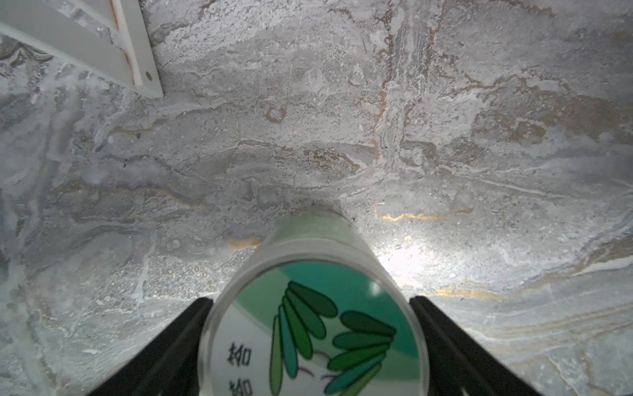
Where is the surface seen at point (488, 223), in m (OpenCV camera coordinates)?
(0.127, 0.025, 0.159)

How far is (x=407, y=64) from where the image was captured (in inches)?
6.10

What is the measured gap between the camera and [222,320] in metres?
0.078

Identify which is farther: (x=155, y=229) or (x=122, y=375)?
(x=155, y=229)

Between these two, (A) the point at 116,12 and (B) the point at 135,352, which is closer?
(A) the point at 116,12

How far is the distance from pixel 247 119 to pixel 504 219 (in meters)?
0.197

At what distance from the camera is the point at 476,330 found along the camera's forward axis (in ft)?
0.535

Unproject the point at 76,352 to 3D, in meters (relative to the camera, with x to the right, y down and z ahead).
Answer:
(-0.184, 0.123, 0.173)

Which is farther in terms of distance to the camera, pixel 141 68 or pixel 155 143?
pixel 155 143

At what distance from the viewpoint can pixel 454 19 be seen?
0.500 ft

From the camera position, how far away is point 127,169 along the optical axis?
16.4cm

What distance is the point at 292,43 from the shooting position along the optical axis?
15.6cm

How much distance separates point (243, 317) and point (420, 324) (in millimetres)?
66

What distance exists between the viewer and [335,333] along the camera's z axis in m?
0.077

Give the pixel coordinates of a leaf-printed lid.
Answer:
(315, 325)

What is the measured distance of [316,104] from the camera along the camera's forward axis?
0.158 metres

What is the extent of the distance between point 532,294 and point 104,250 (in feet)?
1.048

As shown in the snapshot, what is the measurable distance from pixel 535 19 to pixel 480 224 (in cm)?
13.6
